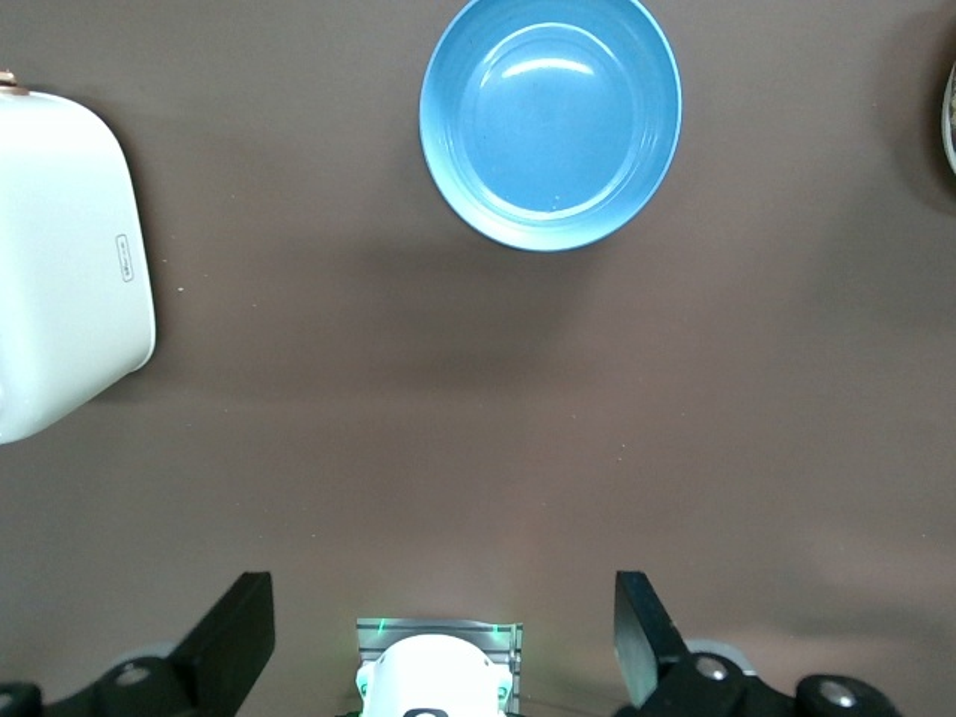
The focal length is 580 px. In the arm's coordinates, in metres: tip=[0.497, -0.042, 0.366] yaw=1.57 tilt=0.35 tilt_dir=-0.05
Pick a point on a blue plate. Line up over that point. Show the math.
Blue plate: at (551, 121)
Going straight down, the gripper lands at: (476, 255)
Offset right in the image ≈ 0.063 m
Offset up in the image ≈ 0.107 m
Image right, in the arm's axes = (cos(yaw), sin(yaw)) = (cos(1.57), sin(1.57)) = (0.001, 1.000)
Image up, in the arm's axes = (-sin(yaw), cos(yaw)) = (-1.000, 0.001)
Move = offset right × image right + offset up × image up = 0.063 × (0.001, 1.000) + 0.107 × (-1.000, 0.001) = (-0.107, 0.063) m
New position = tip + move = (0.497, -0.042) + (-0.107, 0.063) = (0.390, 0.021) m
Distance to move = √((-0.107)² + 0.063²) = 0.124 m
Lined up to begin with (within 0.02 m)? 0.124 ≥ 0.02, so no
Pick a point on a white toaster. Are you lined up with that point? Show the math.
White toaster: at (60, 254)
Going straight down, the gripper lands at: (476, 255)
Offset right in the image ≈ -0.280 m
Offset up in the image ≈ 0.037 m
Image right, in the arm's axes = (cos(yaw), sin(yaw)) = (cos(1.57), sin(1.57)) = (0.001, 1.000)
Image up, in the arm's axes = (-sin(yaw), cos(yaw)) = (-1.000, 0.001)
Move = offset right × image right + offset up × image up = -0.280 × (0.001, 1.000) + 0.037 × (-1.000, 0.001) = (-0.037, -0.280) m
New position = tip + move = (0.497, -0.042) + (-0.037, -0.280) = (0.460, -0.322) m
Distance to move = √((-0.037)² + (-0.280)²) = 0.282 m
Lined up (within 0.02 m)? 0.282 ≥ 0.02, so no
